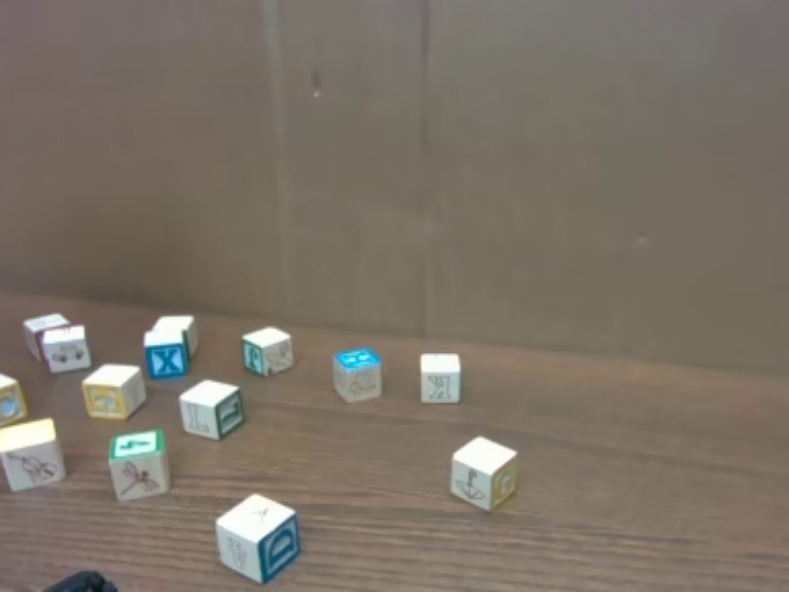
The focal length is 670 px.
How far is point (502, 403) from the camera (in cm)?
53.4
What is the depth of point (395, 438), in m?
0.484
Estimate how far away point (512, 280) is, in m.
0.617
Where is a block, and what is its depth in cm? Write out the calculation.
Position in the image: (257, 533)
Opposite edges: (220, 516), (295, 558)
Apparent span = sqrt((295 - 220)^2 + (558 - 516)^2) = 86 px
Actual span ≈ 4.5 cm
Distance = focal length * actual span / apparent span = 670 * 4.5 / 86 = 35.1 cm
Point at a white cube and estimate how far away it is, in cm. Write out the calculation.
Position in the image: (481, 461)
Opposite edges: (484, 438), (484, 508)
Apparent span = 508 - 438 = 70 px
Actual span ≈ 4.3 cm
Distance = focal length * actual span / apparent span = 670 * 4.3 / 70 = 41.2 cm
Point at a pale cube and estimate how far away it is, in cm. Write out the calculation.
Position in the image: (138, 455)
Opposite edges: (132, 432), (145, 497)
Apparent span = sqrt((145 - 132)^2 + (497 - 432)^2) = 66 px
Actual span ≈ 4.1 cm
Distance = focal length * actual span / apparent span = 670 * 4.1 / 66 = 41.6 cm
